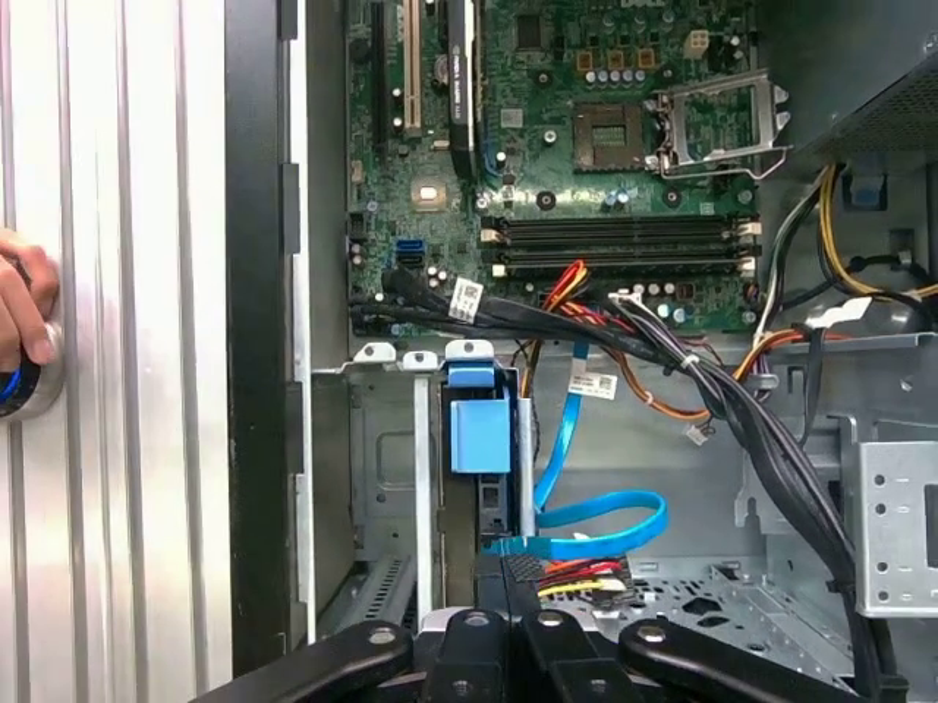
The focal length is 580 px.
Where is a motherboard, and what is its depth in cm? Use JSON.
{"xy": [516, 132], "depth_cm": 35.2}
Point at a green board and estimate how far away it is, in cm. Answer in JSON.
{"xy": [535, 84], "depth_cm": 35.1}
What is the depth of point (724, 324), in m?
0.344
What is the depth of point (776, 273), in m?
0.340
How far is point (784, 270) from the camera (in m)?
0.344
